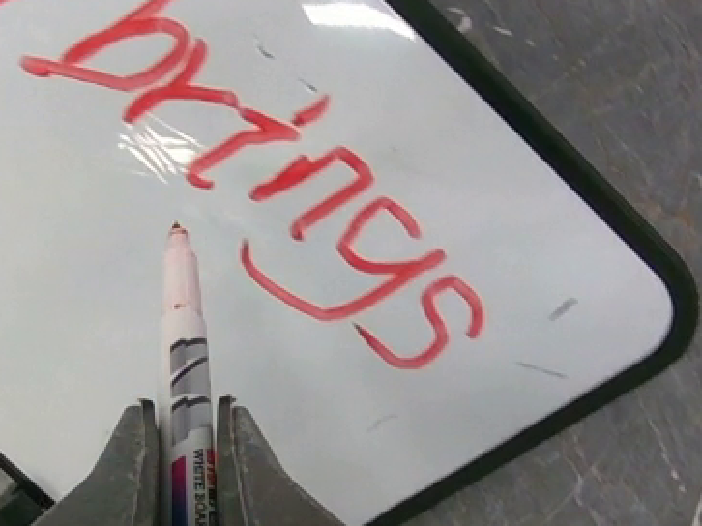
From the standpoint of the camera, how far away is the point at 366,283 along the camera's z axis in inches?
8.65

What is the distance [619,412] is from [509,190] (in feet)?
0.69

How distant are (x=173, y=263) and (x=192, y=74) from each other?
5.2cm

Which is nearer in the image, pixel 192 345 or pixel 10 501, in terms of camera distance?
pixel 192 345

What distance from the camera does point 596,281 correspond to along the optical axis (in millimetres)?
207

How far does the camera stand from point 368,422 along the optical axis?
238mm

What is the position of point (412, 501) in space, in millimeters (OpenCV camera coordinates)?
(17, 70, 245)

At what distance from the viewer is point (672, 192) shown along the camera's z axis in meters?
0.40

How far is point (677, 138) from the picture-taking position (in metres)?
0.40

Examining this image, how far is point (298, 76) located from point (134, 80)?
43 mm

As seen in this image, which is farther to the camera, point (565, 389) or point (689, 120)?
point (689, 120)

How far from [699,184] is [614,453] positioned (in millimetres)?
124

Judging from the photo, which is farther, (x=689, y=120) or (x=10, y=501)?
(x=689, y=120)

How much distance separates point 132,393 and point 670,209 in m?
0.26

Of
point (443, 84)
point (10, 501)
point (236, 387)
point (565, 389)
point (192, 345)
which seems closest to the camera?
point (192, 345)

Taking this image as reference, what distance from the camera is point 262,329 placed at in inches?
9.15

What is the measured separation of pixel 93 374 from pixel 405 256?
0.11 m

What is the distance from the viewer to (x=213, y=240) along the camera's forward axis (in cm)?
22.4

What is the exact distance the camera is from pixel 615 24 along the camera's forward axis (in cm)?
39.8

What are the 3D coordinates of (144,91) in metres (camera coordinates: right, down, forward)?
(-0.053, -0.043, 0.210)

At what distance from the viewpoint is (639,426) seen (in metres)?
0.38

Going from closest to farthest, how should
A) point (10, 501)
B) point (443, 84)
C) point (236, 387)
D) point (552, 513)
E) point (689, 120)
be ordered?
1. point (443, 84)
2. point (236, 387)
3. point (10, 501)
4. point (552, 513)
5. point (689, 120)

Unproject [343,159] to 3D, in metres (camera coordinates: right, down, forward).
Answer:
(-0.003, -0.025, 0.207)
